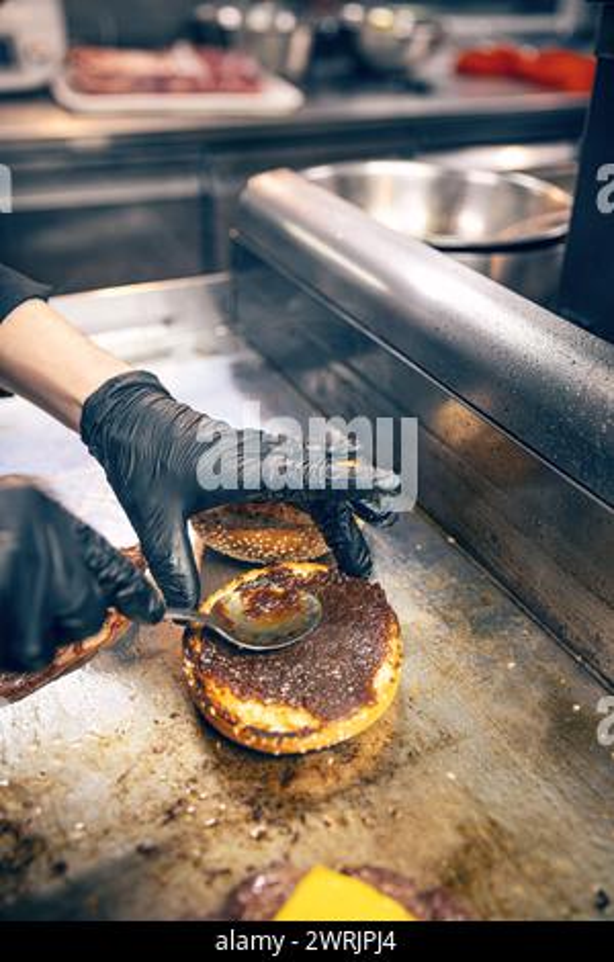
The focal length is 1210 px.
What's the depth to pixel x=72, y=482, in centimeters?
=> 79.8 cm
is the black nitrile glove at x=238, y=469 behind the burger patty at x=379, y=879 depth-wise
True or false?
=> true
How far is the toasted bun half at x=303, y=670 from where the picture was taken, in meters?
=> 0.656 m
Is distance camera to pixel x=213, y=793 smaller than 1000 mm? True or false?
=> true
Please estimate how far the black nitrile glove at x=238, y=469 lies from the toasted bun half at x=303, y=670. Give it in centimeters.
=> 12.2 cm
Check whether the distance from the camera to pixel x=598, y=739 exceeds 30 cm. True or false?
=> true
